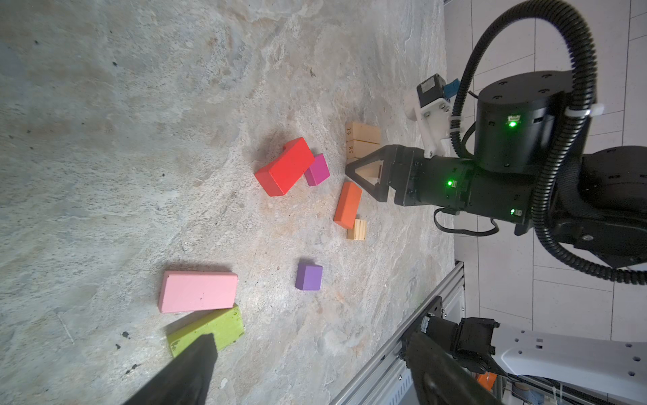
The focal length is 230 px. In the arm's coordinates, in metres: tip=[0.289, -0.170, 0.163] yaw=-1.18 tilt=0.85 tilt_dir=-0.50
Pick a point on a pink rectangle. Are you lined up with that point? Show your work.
Pink rectangle: pixel (192, 290)
Spot straight below the gripper: (203, 282)
Error right in the picture: about -0.009 m
Error up in the picture: about -0.005 m
Picture right, in the arm's axes = (cos(yaw), sin(yaw)) = (cos(-1.18), sin(-1.18)) = (0.381, -0.925)
Picture up, in the arm's axes = (-sin(yaw), cos(yaw)) = (0.925, 0.381)
Move = error right * picture right + error up * picture up = -0.009 * (0.381, -0.925) + (-0.005) * (0.925, 0.381) = (-0.008, 0.006) m
New position = tip + move = (0.289, -0.170) + (-0.008, 0.006) = (0.281, -0.164) m
Distance to move = sqrt((-0.008)^2 + 0.006^2) = 0.010 m
Lined up (within 0.02 m)? 0.010 < 0.02, so yes
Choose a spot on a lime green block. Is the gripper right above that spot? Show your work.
Lime green block: pixel (223, 322)
Spot straight below the gripper: (203, 282)
Error right in the picture: about 0.019 m
Error up in the picture: about -0.039 m
Picture right, in the arm's axes = (cos(yaw), sin(yaw)) = (cos(-1.18), sin(-1.18)) = (0.381, -0.925)
Picture up, in the arm's axes = (-sin(yaw), cos(yaw)) = (0.925, 0.381)
Move = error right * picture right + error up * picture up = 0.019 * (0.381, -0.925) + (-0.039) * (0.925, 0.381) = (-0.029, -0.032) m
New position = tip + move = (0.289, -0.170) + (-0.029, -0.032) = (0.260, -0.202) m
Distance to move = sqrt((-0.029)^2 + (-0.032)^2) = 0.043 m
Lined up (within 0.02 m)? 0.043 >= 0.02, so no
